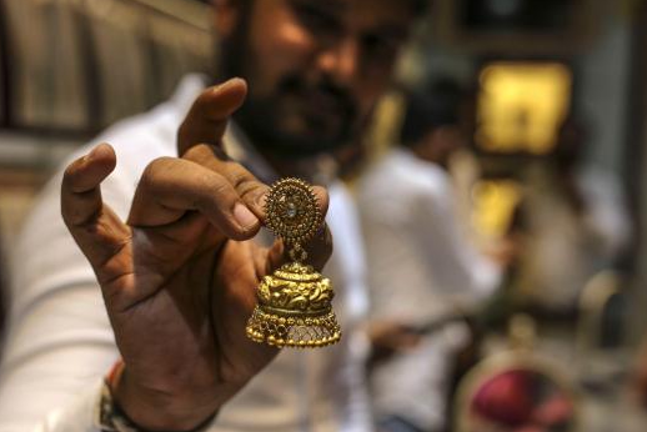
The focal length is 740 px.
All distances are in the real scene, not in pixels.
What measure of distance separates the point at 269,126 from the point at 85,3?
80 centimetres

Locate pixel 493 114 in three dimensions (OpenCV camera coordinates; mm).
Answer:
(1059, -632, 4651)

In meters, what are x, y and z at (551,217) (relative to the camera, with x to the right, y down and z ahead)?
(1.10, 0.01, 3.63)

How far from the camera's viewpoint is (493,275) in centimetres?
264

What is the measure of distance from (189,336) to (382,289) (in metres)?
1.81

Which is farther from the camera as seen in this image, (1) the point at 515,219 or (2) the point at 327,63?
(1) the point at 515,219

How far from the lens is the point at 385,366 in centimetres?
202

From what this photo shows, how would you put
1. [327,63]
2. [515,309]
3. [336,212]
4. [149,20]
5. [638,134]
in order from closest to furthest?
[327,63] < [336,212] < [149,20] < [515,309] < [638,134]

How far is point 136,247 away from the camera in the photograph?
1.23ft

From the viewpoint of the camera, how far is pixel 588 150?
444 cm

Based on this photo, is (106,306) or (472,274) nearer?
(106,306)

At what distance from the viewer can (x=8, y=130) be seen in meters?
1.12

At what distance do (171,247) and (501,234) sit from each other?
3573 millimetres

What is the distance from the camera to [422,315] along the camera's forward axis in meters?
2.22

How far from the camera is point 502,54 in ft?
15.1

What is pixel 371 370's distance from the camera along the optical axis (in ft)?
6.28

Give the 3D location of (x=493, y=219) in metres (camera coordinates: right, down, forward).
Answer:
(0.97, 0.02, 4.27)

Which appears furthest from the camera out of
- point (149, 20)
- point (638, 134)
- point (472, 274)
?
point (638, 134)

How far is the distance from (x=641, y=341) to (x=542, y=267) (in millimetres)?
854

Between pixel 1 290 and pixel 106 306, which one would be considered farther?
pixel 1 290

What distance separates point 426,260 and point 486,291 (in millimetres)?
433

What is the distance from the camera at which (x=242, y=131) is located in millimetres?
506

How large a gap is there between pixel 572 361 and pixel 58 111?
299 centimetres
